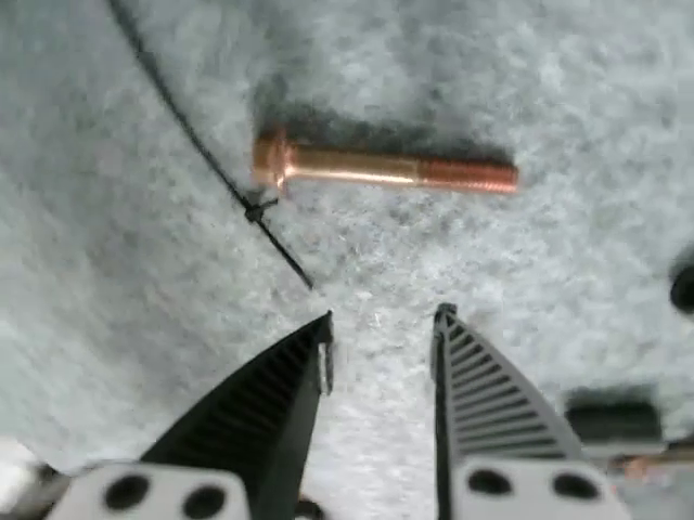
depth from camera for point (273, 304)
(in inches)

Roughly 7.2 in

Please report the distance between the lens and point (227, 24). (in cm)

Roughly 12.7 cm

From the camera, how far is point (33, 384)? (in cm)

Roughly 23.2 cm

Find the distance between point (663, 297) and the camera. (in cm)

Roughly 15.9 cm

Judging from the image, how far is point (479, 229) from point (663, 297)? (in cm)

Roughly 6.5 cm

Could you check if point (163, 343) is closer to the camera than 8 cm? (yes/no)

No

